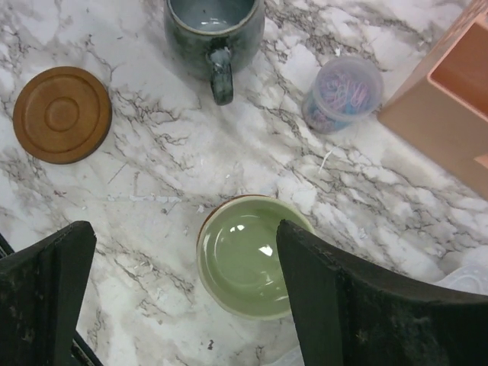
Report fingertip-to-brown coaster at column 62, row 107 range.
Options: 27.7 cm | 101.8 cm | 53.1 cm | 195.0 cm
27.7 cm
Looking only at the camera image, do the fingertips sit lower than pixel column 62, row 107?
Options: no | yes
yes
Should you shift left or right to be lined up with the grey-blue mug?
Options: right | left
right
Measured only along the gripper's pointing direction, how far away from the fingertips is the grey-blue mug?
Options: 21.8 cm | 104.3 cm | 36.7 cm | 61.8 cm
21.8 cm
